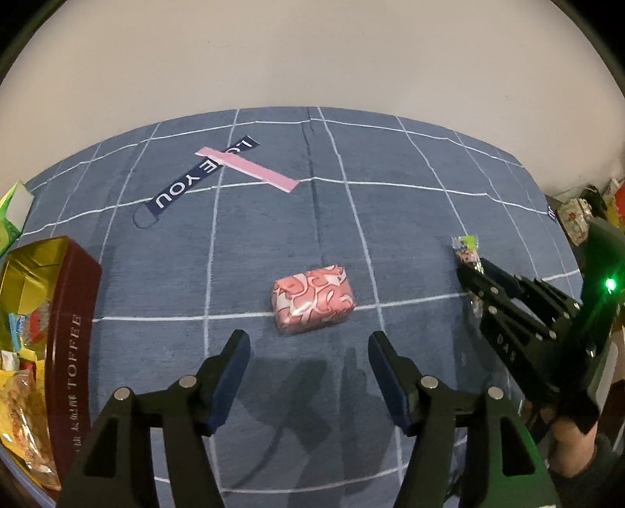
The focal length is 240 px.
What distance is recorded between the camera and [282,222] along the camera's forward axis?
0.195 metres

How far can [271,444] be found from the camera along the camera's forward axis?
0.399ft

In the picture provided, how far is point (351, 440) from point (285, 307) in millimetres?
100

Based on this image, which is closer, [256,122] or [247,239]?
[247,239]

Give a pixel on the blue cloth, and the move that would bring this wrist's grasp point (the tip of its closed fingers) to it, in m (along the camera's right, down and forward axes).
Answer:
(410, 235), offset (0.094, -0.066, 0.073)

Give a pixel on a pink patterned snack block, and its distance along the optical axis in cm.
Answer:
(313, 299), 14.3 cm

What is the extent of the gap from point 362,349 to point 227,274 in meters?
0.111

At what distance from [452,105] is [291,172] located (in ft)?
1.072

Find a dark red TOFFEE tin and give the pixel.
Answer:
(68, 352)

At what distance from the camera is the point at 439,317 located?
0.557ft

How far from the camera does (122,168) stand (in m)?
0.219

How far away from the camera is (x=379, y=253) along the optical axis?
191 millimetres

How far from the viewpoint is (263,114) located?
0.906ft

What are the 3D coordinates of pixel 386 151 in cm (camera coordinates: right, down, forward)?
(9.5, -14.4, 25.8)

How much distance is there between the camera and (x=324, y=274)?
0.152 meters

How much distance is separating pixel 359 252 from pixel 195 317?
13.5 centimetres

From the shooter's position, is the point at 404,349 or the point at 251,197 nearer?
the point at 404,349

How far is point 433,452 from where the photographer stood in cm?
4.1

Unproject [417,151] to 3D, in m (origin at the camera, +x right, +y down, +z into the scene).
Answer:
(0.147, -0.159, 0.269)

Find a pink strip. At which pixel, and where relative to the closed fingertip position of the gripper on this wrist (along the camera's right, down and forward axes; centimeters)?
(250, 169), offset (-5.8, -13.5, 9.1)
